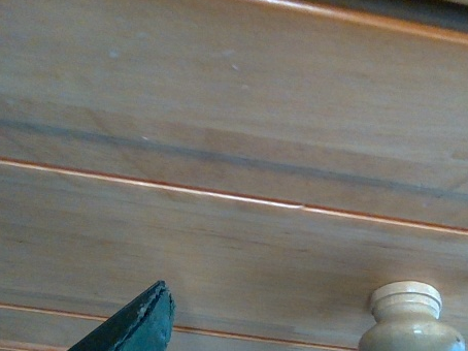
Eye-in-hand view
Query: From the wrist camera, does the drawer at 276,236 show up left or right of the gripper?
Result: left
